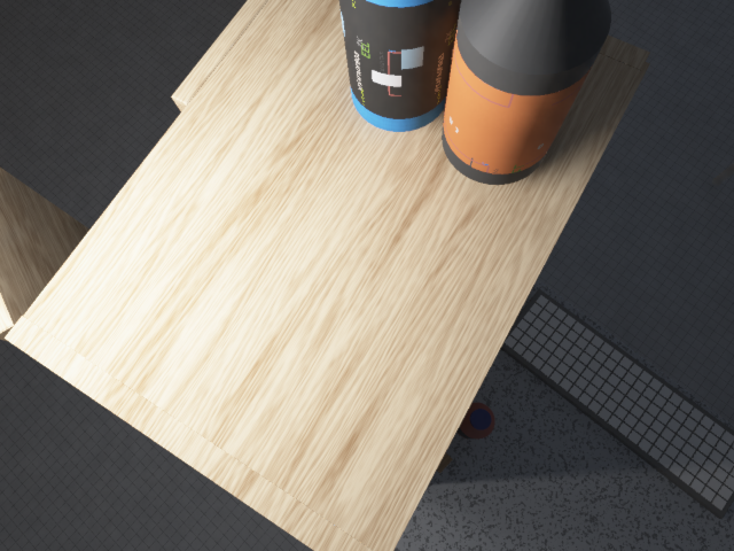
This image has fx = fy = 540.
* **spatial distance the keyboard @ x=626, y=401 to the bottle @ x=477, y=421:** 29 centimetres.
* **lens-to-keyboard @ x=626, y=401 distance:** 90 centimetres.
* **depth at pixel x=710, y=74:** 196 centimetres.
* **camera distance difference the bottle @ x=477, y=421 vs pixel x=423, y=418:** 48 centimetres.
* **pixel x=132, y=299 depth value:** 34 centimetres.
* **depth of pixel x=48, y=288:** 34 centimetres.
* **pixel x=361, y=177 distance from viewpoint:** 35 centimetres.
